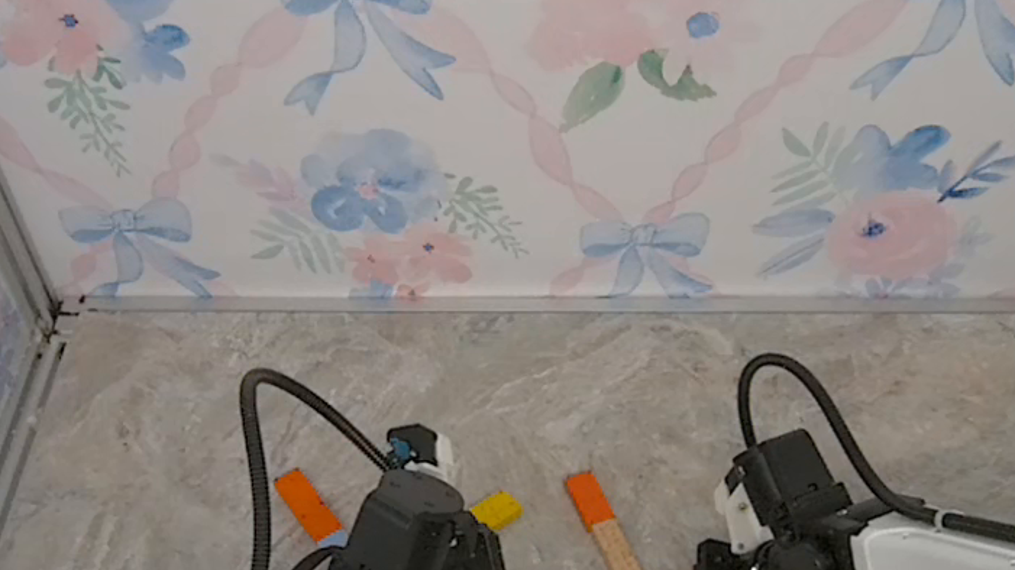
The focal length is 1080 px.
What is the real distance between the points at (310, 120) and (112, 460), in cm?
40.0
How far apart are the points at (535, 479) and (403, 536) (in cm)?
44.3
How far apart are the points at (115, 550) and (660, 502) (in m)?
0.531
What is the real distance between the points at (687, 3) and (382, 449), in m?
0.532
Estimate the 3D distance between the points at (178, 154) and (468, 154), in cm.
29.9
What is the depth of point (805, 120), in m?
1.091
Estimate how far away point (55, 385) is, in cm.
118.2
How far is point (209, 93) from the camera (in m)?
1.066
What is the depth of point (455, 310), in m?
1.236
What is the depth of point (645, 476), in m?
1.090
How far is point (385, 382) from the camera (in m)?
1.166
